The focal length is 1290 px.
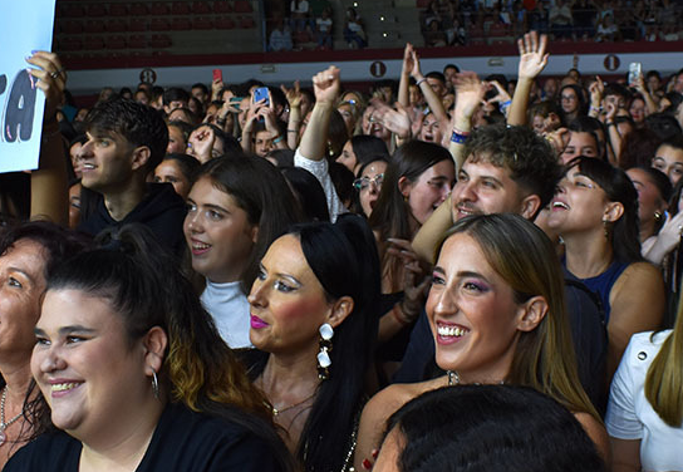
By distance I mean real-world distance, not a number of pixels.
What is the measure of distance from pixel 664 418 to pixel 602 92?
28.4 feet

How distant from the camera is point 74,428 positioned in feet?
7.51

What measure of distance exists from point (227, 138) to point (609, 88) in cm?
581

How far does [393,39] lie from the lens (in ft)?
79.9

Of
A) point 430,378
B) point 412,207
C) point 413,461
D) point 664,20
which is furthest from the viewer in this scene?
point 664,20

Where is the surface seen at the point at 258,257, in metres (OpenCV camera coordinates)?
(-0.27, 0.07, 4.10)

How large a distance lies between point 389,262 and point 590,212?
2.50 feet

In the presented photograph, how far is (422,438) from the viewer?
72.1 inches

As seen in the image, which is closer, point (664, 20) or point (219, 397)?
point (219, 397)

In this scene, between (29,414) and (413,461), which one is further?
(29,414)

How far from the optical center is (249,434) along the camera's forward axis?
89.5 inches

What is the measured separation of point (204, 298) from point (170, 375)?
184cm

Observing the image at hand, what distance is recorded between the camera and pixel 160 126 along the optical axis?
196 inches

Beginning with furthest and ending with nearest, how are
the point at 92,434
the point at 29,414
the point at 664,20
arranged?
1. the point at 664,20
2. the point at 29,414
3. the point at 92,434

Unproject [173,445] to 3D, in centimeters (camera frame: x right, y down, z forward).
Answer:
(-30, 37, 229)

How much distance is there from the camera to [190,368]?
2425 mm

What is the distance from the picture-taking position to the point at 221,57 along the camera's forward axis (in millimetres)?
22077

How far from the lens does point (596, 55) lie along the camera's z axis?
2182 cm

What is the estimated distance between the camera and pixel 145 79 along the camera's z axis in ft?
54.9

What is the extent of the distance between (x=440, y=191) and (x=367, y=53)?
692 inches

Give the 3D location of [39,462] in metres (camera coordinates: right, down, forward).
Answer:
(-0.56, 0.42, 2.41)

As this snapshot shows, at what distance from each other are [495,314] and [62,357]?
1085mm

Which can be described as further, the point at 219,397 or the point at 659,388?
the point at 659,388
